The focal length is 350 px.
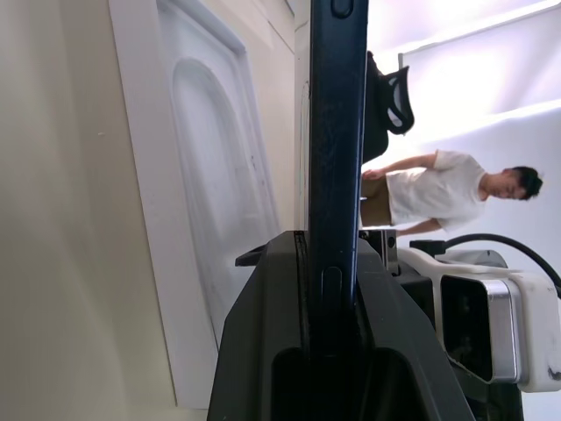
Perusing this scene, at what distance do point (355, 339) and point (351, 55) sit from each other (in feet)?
0.171

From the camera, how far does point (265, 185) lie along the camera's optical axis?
10.34 inches

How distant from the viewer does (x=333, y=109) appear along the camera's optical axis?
2.48 inches

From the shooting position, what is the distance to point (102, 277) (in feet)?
0.387

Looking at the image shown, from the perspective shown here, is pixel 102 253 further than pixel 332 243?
Yes

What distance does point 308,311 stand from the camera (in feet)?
0.212

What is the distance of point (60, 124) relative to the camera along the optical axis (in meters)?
0.117

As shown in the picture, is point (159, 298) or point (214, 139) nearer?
point (159, 298)

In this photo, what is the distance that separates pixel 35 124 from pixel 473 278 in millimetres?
174

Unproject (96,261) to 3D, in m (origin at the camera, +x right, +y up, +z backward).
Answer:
(-0.063, -0.017, -0.118)

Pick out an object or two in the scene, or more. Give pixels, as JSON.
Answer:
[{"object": "person", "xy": [438, 193]}]

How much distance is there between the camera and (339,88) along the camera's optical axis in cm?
6.3

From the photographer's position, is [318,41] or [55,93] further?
[55,93]

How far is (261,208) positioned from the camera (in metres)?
0.262

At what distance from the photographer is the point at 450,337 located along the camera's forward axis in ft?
0.523

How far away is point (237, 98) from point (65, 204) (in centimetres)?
17.1

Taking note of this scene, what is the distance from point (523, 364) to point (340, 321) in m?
0.115

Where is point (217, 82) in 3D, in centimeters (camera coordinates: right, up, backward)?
(-4.2, 8.8, -23.2)
